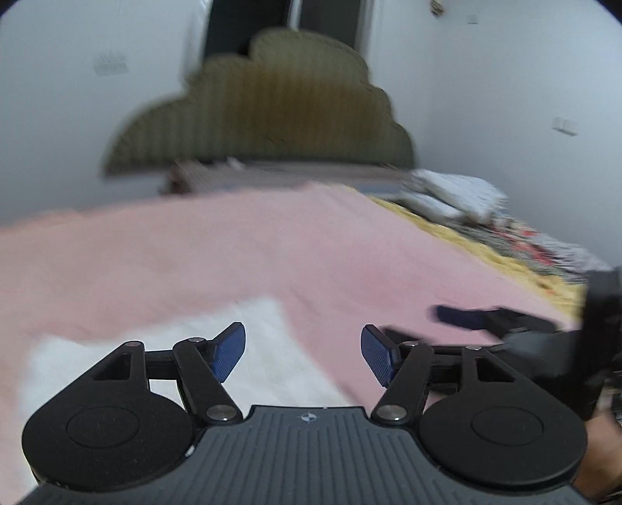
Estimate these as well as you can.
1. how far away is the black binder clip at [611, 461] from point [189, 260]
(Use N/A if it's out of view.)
N/A
2. Does the photo show a pink bedspread?
yes
